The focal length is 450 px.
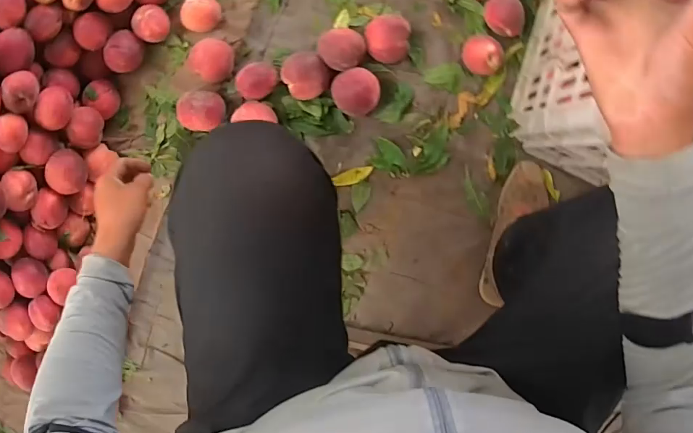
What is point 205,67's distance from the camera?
0.642 meters

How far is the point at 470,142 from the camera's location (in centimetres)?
71.2

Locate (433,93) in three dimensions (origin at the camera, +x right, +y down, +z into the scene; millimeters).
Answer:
(144, -199, 699)

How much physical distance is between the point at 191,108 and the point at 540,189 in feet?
1.914

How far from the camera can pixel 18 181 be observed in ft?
1.841

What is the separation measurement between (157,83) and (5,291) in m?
0.464

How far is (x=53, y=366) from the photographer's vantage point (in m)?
0.315

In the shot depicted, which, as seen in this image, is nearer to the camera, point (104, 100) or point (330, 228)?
point (330, 228)

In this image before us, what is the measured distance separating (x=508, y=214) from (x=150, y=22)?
0.673 m

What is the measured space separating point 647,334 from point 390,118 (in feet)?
1.715

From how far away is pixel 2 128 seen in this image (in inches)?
20.05

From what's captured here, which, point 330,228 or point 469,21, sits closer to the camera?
point 330,228

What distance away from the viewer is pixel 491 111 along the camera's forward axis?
0.707m

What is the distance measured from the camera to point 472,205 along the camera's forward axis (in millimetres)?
732

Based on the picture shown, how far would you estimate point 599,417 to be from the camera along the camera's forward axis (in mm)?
335

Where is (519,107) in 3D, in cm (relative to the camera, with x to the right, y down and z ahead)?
(29.3, -17.6, 69.2)

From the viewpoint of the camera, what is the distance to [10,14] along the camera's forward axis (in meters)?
0.479

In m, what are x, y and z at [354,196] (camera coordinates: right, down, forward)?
(0.013, -0.031, 0.715)

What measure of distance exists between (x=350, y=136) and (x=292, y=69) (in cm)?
14.2

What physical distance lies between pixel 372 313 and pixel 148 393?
0.458m
